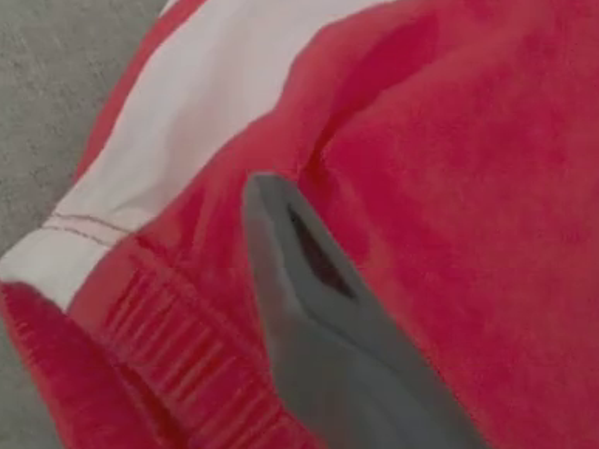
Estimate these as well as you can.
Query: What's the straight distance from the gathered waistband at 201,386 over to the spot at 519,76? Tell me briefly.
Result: Best guess: 9.7 cm.
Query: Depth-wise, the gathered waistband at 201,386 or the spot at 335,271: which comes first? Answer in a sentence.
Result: The spot at 335,271 is in front.
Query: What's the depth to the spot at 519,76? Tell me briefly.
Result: Around 17.5 cm.
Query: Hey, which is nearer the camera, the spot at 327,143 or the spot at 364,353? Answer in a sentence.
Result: The nearer one is the spot at 364,353.
